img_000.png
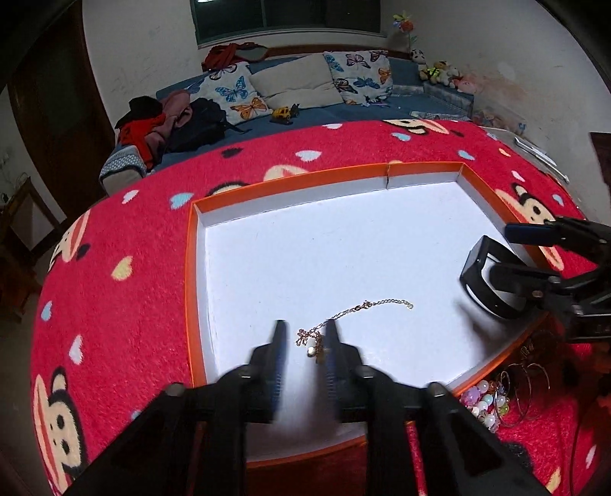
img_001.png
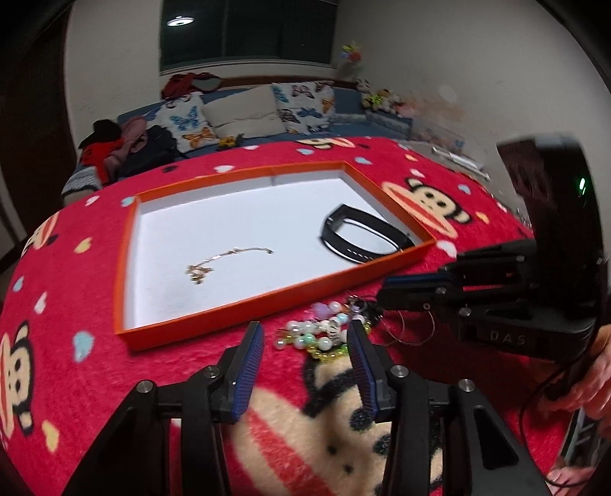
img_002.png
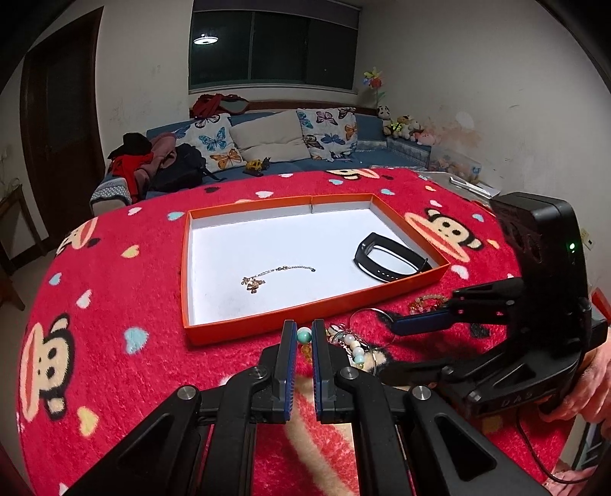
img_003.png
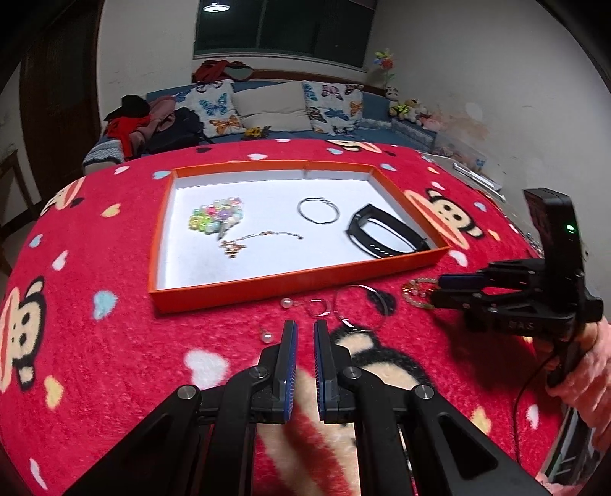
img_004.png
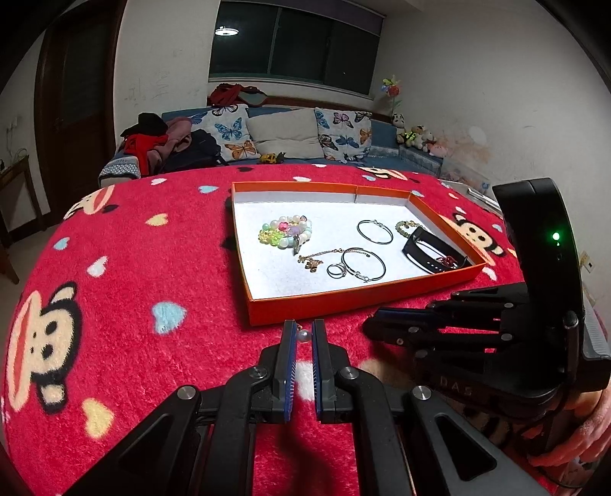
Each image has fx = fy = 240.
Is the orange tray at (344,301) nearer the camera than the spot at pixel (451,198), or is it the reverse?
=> The orange tray at (344,301)
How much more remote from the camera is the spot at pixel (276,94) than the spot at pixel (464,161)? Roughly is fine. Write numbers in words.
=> Twenty-seven centimetres
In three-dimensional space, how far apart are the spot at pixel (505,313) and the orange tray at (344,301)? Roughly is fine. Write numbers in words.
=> Twelve centimetres
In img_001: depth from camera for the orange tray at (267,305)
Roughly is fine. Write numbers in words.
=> Sixteen centimetres
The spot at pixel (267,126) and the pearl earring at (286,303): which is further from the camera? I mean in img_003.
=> The spot at pixel (267,126)
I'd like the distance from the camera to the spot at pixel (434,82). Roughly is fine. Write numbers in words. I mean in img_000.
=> One hundred thirty-six centimetres
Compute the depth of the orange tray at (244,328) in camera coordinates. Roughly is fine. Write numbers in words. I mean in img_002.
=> Eighteen centimetres
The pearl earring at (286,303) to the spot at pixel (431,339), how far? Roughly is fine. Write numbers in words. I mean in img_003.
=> Thirteen centimetres
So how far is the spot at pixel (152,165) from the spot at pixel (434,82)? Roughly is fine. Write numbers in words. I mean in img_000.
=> Two hundred twenty-six centimetres
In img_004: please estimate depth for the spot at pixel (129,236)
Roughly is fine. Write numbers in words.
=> Twenty-two centimetres
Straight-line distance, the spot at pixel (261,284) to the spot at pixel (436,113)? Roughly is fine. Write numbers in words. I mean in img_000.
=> One hundred eighty-five centimetres
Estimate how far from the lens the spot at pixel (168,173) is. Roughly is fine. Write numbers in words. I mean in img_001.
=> Thirty-three centimetres
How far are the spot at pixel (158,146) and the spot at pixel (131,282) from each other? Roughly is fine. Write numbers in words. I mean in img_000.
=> One hundred twelve centimetres
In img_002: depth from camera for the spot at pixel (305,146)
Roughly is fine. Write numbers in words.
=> One hundred seventy-two centimetres
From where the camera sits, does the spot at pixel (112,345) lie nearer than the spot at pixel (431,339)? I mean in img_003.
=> Yes
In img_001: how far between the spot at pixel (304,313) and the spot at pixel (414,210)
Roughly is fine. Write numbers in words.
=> Twenty-four centimetres
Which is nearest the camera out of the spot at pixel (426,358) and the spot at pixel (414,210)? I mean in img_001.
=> The spot at pixel (426,358)
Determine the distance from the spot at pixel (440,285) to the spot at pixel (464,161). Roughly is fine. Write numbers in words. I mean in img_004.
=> Two hundred twenty-one centimetres
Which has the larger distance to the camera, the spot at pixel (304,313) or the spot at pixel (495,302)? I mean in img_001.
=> The spot at pixel (304,313)
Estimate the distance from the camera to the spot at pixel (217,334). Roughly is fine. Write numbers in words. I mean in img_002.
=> Eighteen centimetres
